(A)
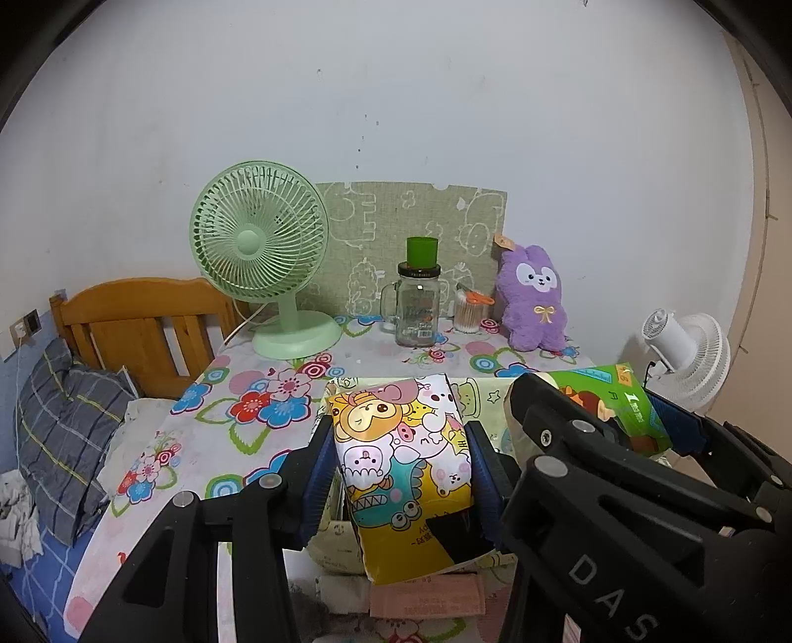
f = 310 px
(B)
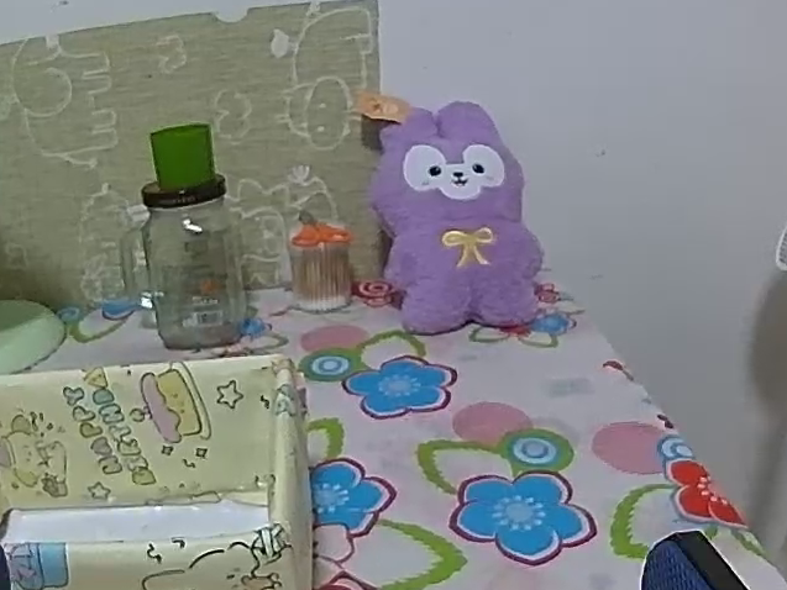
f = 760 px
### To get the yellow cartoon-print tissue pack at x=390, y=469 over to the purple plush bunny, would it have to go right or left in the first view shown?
Right.

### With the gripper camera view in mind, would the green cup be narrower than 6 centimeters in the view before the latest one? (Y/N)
Y.

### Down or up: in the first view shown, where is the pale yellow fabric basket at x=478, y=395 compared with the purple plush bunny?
Down.

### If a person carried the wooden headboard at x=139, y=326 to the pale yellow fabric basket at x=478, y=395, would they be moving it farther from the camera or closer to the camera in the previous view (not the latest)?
Closer.

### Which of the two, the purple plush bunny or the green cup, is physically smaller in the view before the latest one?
The green cup.

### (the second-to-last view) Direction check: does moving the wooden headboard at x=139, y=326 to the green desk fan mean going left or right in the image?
Right.

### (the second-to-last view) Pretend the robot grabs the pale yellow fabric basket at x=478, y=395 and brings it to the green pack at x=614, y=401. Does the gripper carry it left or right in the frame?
Right.

